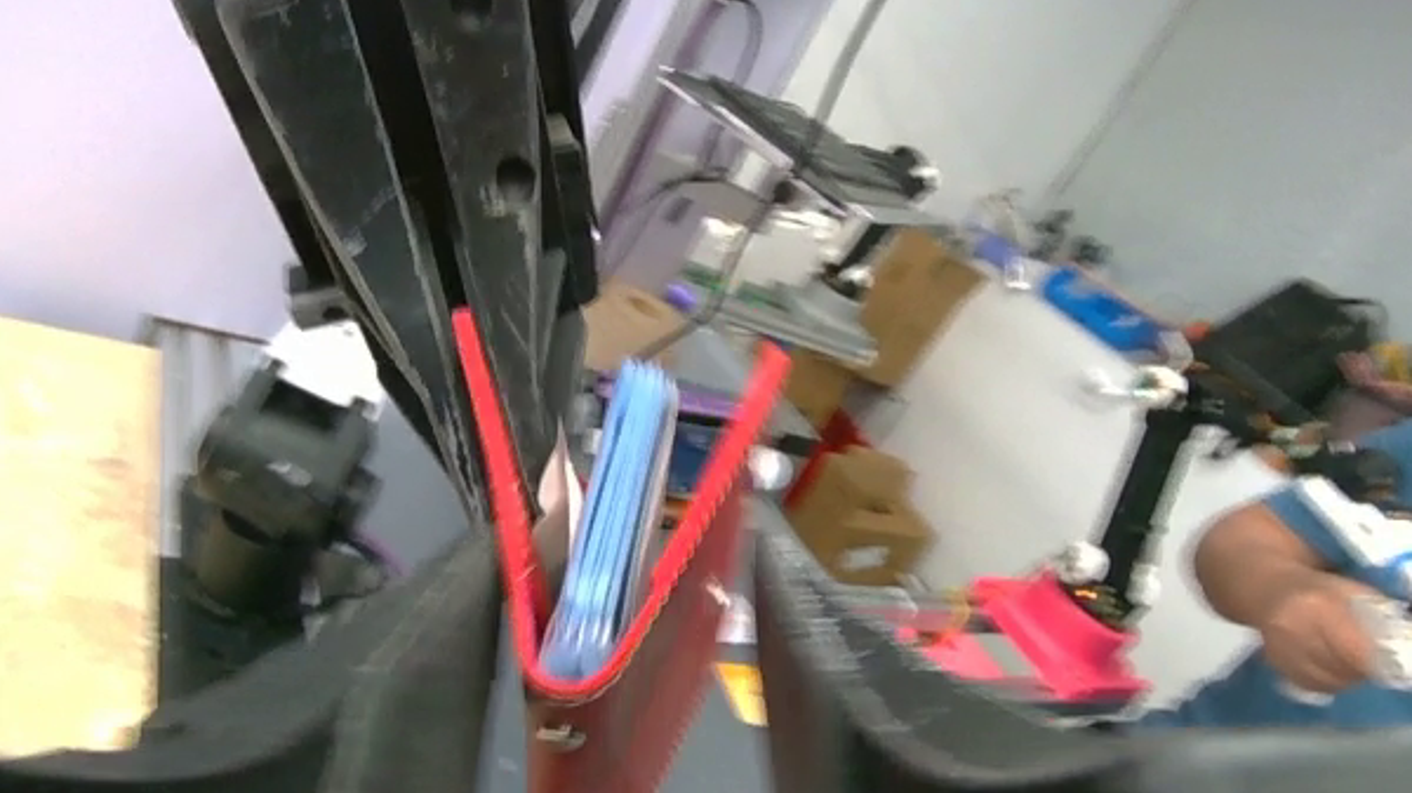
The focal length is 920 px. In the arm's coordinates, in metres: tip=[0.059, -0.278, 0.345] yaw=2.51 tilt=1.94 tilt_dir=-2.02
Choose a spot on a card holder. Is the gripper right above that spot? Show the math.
Card holder: at (577, 758)
Where the gripper would land: (623, 547)
Offset right in the picture ≈ 0.005 m (as if seen from straight overhead; perspective puts the point's pixel left of the landing spot)
Offset up in the picture ≈ -0.020 m
Picture right, in the arm's axes = (cos(yaw), sin(yaw)) = (cos(2.51), sin(2.51)) = (-0.807, 0.590)
Picture up, in the arm's axes = (-sin(yaw), cos(yaw)) = (-0.590, -0.807)
Move = offset right × picture right + offset up × picture up = 0.005 × (-0.807, 0.590) + (-0.020) × (-0.590, -0.807) = (0.008, 0.019) m
New position = tip + move = (0.059, -0.278) + (0.008, 0.019) = (0.067, -0.259) m
Length of the move = √(0.008² + 0.019²) = 0.021 m
Lined up (within 0.02 m)? 0.021 ≥ 0.02, so no
